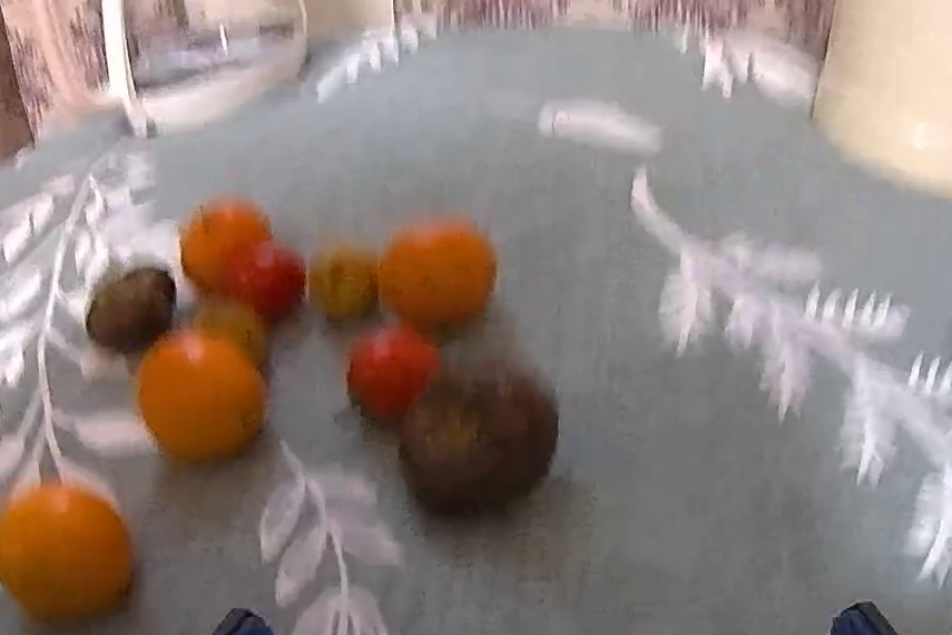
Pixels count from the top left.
Question: Can you tell whether the dark brown fruit near <478, 438> is broader than 2 cm? Write 1 for yes and 0 for no.
Answer: 1

Question: What is the depth value of the dark brown fruit near <478, 438>? Reply in plain English.
Answer: The camera sees the dark brown fruit near <478, 438> at a depth of 17.0 cm.

Question: Give the depth of the red tomato near <391, 362> relative to the camera. Reply in plain English.
Answer: The red tomato near <391, 362> is at a depth of 19.4 cm.

